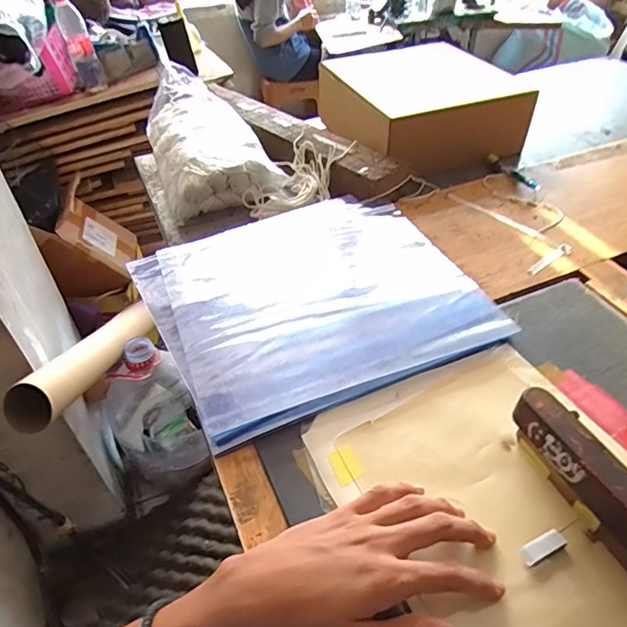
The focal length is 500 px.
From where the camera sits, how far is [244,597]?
29.8 centimetres

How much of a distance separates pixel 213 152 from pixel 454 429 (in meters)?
0.51

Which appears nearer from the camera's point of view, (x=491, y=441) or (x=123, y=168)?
(x=491, y=441)

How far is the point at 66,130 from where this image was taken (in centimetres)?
137.3

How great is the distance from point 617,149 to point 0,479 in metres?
1.14

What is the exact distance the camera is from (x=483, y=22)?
241.0 centimetres

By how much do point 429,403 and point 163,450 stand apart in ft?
2.88

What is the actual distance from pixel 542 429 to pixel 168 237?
1.735 ft

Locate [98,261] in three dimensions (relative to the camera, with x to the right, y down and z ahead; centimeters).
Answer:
(-58.8, -14.2, 135.6)

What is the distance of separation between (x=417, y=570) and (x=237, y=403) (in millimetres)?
197

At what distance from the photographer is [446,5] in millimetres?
2442

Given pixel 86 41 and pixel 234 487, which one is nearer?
pixel 234 487

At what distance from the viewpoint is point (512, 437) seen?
0.41 meters

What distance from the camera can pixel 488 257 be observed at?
23.73 inches

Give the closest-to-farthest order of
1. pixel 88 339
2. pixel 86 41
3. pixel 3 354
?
pixel 3 354, pixel 88 339, pixel 86 41

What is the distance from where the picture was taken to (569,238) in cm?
62.9

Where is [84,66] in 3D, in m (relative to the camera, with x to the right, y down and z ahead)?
(-0.637, -0.686, 1.376)

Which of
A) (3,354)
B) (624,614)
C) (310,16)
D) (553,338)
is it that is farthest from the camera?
(310,16)

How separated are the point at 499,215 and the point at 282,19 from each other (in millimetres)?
2137

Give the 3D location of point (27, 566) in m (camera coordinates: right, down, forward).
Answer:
(-0.633, 0.559, 1.096)

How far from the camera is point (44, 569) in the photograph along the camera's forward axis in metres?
1.15

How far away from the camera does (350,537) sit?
1.051 ft

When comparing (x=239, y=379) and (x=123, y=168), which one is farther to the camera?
(x=123, y=168)
